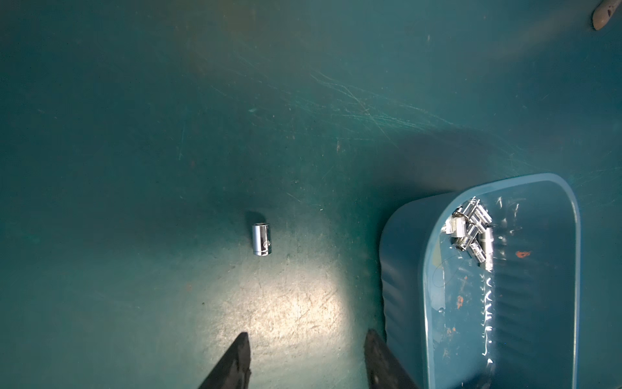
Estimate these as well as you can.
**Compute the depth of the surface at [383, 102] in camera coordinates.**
About 18.5 cm

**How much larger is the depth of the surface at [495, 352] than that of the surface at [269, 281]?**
About 7.9 cm

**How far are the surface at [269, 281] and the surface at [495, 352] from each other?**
About 27.4 cm

